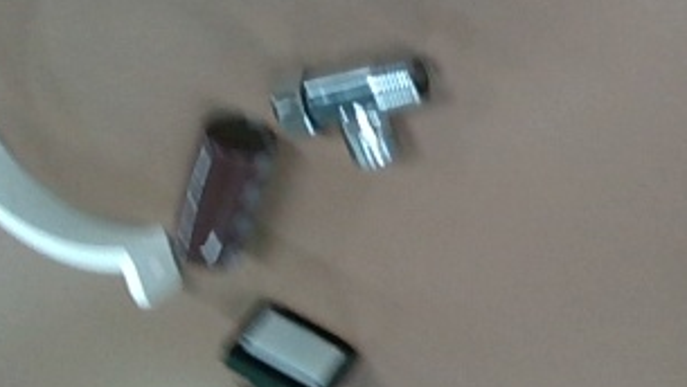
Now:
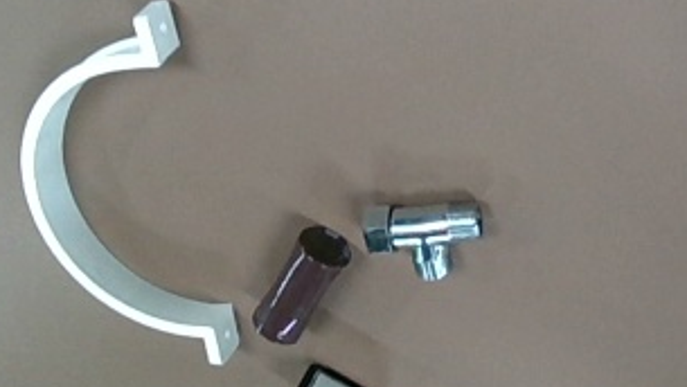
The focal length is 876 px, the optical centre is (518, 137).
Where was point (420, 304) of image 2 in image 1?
[370, 209]
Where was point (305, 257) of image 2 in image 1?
[210, 145]
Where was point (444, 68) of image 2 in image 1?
out of view
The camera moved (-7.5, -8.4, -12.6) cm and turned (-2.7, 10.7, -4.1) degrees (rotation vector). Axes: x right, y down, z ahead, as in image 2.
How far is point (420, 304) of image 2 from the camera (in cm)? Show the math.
In image 1: (370, 209)
Lens distortion: small
With the camera's turn undone = (370, 209) rotated by (2.7, -10.7, 4.1) degrees = (191, 153)
Shift in x = 191 − 420 = -229 px
Pixels from centre = 191 − 518 = -327 px
Depth = (focal length × move right − pixels from centre × move ahead) / shift = (876 × (-7.5) − (-327) × (-12.6)) / (-229) = (-6570 − 4120.2) / (-229) = -10690.2 / (-229) = 46.7 cm
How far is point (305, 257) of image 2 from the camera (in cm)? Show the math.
In image 1: (210, 145)
Lens distortion: small
With the camera's turn undone = (210, 145) rotated by (2.7, -10.7, 4.1) degrees = (12, 72)
Shift in x = 12 − 305 = -293 px
Pixels from centre = 12 − 518 = -506 px
Depth = (focal length × move right − pixels from centre × move ahead) / shift = (876 × (-7.5) − (-506) × (-12.6)) / (-293) = (-6570 − 6375.6) / (-293) = -12945.6 / (-293) = 44.2 cm
